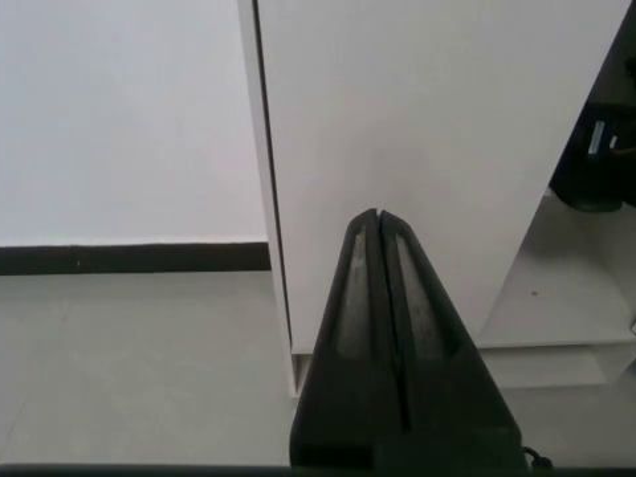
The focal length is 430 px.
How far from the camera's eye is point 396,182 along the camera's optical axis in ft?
0.978

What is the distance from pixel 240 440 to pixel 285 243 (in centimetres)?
30.1

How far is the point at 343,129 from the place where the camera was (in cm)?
26.8

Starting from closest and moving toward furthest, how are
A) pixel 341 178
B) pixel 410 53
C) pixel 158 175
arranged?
pixel 410 53 → pixel 341 178 → pixel 158 175

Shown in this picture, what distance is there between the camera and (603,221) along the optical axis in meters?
0.535

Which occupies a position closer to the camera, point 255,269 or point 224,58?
point 224,58

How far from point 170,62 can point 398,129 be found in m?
0.307

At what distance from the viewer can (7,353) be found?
583mm

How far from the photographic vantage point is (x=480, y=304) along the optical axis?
403mm

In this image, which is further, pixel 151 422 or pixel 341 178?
pixel 151 422

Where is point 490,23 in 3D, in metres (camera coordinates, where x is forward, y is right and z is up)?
(0.227, 0.093, 0.116)

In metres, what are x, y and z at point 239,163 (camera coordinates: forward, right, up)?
(0.541, -0.098, 0.093)

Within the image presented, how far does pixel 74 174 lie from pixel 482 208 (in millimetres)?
488

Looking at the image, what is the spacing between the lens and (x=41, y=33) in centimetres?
44.7

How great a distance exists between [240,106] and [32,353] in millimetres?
426

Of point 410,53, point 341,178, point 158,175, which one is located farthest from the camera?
point 158,175

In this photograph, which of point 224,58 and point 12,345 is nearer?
point 224,58

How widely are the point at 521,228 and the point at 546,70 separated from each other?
129 millimetres

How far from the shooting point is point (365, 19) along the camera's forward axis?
0.738ft

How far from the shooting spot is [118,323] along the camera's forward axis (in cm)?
60.5

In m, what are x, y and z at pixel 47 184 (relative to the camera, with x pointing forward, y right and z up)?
(0.559, -0.342, 0.068)

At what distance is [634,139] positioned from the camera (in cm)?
33.6

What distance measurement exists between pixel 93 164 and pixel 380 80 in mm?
429
